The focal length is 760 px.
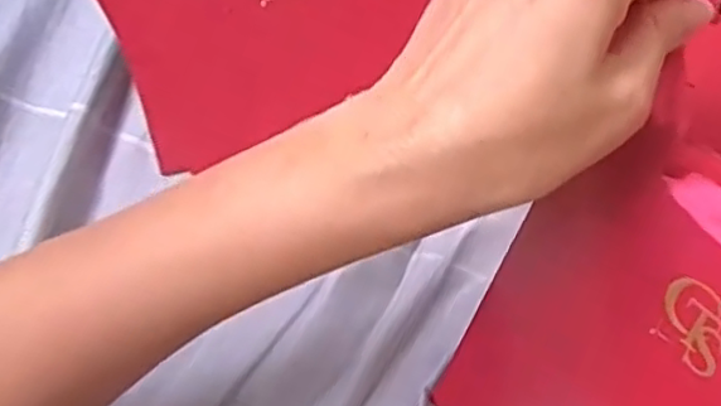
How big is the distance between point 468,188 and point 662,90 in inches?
3.37

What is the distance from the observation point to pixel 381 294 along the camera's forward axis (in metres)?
0.321

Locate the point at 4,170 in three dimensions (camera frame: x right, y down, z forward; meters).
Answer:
(-0.153, -0.015, 0.378)

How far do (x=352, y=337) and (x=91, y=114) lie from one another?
0.522ft

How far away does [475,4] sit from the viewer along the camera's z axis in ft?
0.692

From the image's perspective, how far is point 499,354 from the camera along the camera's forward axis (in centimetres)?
28.6

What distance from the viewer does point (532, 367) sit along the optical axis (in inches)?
11.05

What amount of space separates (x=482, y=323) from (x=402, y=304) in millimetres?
41

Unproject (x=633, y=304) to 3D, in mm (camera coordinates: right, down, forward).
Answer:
(95, 36, 252)

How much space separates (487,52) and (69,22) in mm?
273

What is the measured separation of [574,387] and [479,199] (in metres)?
0.106

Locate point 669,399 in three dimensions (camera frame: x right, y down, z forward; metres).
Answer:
(0.107, 0.068, 0.248)

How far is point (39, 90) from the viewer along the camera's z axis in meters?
0.394

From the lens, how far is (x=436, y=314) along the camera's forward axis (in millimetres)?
315

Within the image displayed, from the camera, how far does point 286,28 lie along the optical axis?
34.5 centimetres

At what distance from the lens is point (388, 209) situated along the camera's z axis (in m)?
0.206

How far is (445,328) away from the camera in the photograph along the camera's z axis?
31.4cm
